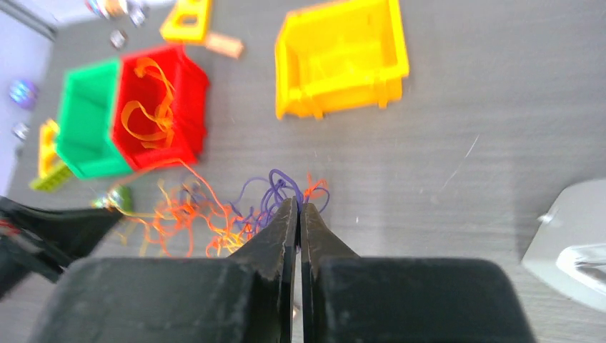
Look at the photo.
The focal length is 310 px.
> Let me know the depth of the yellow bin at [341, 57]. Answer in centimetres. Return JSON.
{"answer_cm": 45.6}
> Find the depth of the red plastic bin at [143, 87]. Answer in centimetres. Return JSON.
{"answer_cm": 52.0}
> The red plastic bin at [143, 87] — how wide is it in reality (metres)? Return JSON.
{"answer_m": 0.133}
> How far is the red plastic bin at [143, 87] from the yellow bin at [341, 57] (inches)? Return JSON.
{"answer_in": 13.2}
